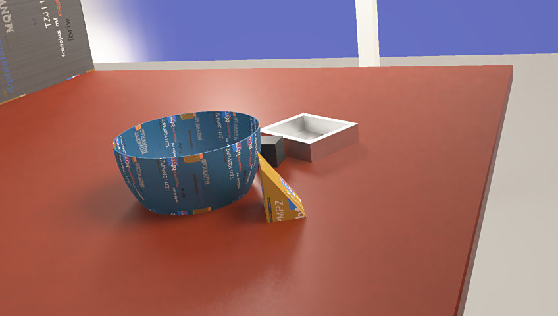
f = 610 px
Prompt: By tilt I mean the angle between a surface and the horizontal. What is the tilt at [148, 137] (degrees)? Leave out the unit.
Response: 84

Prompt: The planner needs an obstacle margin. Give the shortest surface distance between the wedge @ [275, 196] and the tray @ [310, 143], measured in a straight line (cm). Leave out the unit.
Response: 10.2

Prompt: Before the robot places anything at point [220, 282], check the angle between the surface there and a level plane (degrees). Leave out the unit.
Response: 0

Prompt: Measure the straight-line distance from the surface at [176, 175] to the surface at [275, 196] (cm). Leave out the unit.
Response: 10.4

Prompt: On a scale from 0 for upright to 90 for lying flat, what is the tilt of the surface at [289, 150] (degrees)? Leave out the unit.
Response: 0

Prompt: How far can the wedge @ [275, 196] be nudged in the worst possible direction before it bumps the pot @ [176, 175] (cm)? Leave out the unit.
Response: 1.0

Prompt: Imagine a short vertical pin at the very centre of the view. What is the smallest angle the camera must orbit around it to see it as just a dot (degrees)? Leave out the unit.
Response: 70

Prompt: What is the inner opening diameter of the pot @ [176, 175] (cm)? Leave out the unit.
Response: 16.5

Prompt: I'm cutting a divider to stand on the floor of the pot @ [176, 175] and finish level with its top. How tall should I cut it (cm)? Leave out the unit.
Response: 7.1

